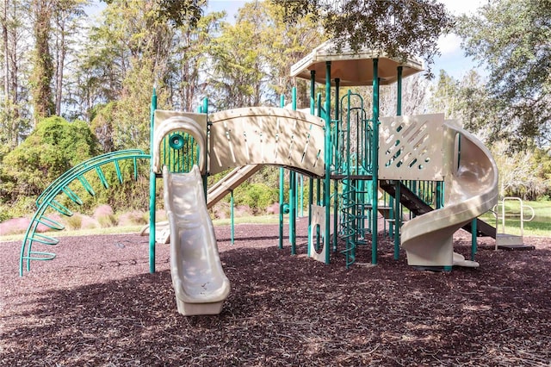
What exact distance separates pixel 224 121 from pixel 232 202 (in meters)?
4.01

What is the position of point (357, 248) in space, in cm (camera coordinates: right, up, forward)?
(177, -140, 1004)

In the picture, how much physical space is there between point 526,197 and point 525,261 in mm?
26268

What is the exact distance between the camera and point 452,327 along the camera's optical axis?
4.71m

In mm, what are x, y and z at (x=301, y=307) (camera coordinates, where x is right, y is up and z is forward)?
(303, -1426, 5395)

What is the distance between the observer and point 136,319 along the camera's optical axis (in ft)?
16.3

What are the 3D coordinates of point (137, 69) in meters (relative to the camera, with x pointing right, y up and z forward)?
(-6.03, 4.98, 20.39)

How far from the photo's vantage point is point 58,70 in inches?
1085

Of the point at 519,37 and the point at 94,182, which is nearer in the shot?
the point at 519,37

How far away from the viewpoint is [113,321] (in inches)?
191

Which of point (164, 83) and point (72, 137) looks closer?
point (72, 137)

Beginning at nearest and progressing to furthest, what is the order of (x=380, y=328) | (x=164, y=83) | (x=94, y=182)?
1. (x=380, y=328)
2. (x=94, y=182)
3. (x=164, y=83)

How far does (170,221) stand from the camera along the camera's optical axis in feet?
18.7

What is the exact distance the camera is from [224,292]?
15.9 feet

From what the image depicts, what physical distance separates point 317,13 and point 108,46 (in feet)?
85.5

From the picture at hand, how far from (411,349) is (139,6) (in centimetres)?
2338

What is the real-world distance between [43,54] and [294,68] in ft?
59.6

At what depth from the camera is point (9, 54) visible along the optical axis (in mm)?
24406

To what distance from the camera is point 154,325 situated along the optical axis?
476 cm

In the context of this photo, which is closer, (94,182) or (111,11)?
(94,182)

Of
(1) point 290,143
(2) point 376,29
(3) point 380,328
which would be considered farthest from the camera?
(1) point 290,143

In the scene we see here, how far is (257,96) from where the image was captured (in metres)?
29.5

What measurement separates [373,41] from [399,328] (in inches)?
148
